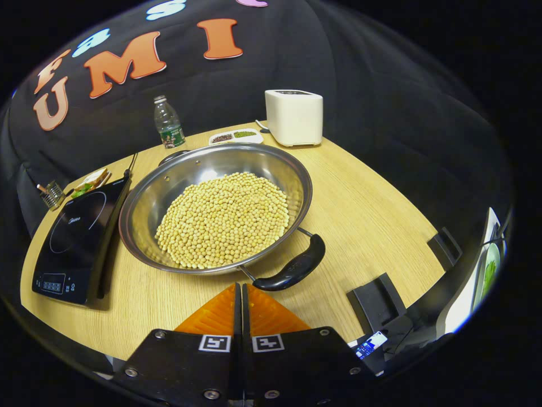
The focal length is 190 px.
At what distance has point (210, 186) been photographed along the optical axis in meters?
0.292

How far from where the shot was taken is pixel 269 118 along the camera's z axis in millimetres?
517

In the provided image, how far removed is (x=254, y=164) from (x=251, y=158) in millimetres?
13

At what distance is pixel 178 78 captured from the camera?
481mm

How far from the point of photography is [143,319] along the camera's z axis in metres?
0.131

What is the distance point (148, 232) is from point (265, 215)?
16.6 cm

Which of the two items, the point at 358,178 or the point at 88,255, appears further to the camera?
the point at 358,178

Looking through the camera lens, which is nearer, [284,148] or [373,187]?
[373,187]

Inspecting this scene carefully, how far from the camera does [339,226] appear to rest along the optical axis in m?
0.245

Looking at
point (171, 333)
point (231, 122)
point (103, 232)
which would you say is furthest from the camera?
point (231, 122)

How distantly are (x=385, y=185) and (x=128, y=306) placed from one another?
48.8 cm

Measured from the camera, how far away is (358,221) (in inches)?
9.83

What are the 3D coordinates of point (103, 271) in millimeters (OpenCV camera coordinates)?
(-258, 124, 171)

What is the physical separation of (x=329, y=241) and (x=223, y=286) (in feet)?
0.485

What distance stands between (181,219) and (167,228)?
0.025 meters

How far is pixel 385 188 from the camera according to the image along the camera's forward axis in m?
0.309

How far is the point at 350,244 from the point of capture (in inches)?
8.63

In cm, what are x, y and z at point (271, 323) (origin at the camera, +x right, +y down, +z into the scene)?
(0.4, 7.7, 8.3)

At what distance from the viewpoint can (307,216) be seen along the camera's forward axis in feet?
0.861

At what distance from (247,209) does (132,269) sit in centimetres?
20.0

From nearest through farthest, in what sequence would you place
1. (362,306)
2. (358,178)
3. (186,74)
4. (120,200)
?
1. (362,306)
2. (120,200)
3. (358,178)
4. (186,74)

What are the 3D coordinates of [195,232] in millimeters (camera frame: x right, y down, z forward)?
(-101, 44, 225)
